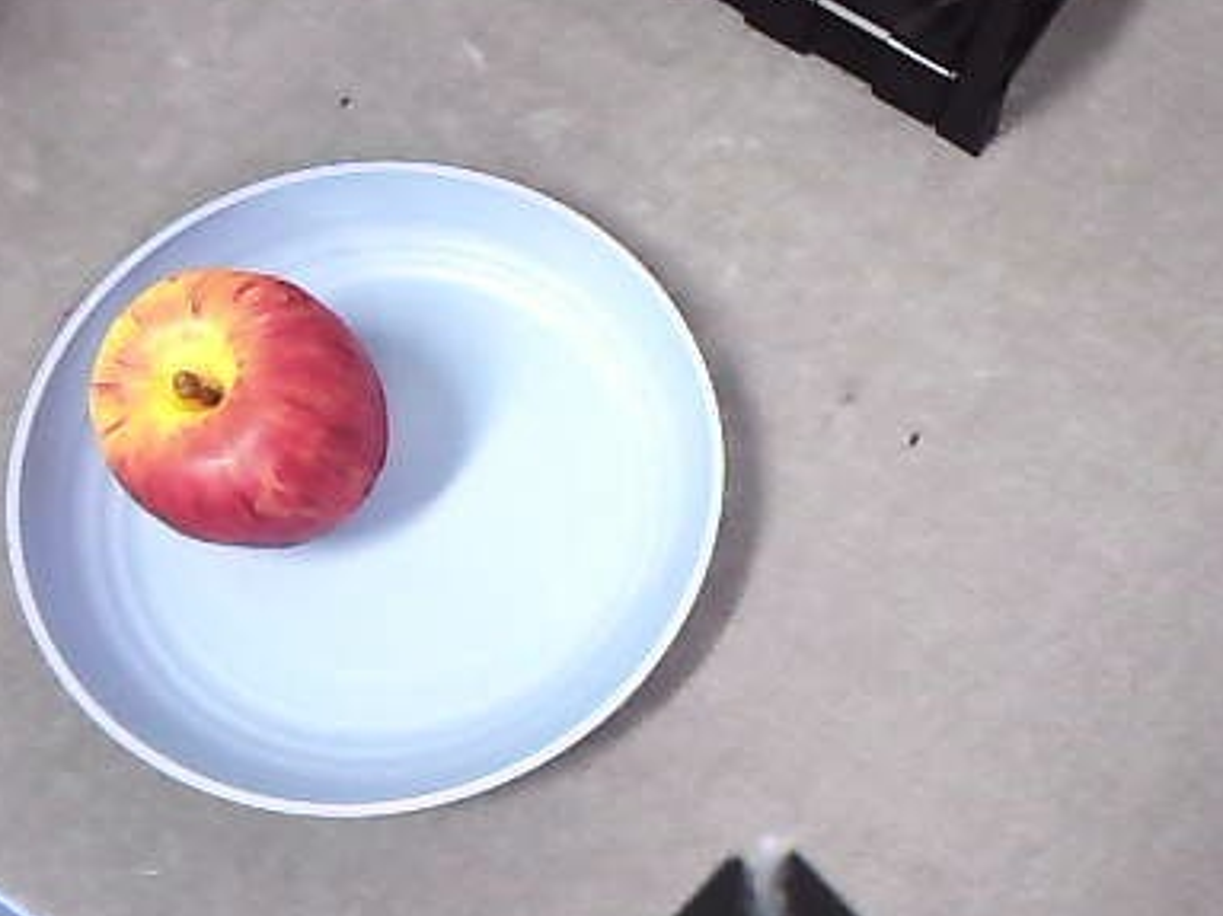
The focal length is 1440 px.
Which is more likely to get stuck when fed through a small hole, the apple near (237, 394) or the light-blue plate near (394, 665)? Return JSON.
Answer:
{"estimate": "the light-blue plate"}
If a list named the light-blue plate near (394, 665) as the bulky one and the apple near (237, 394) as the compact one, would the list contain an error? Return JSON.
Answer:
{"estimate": "no"}
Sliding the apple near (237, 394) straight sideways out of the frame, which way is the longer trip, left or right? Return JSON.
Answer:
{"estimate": "right"}
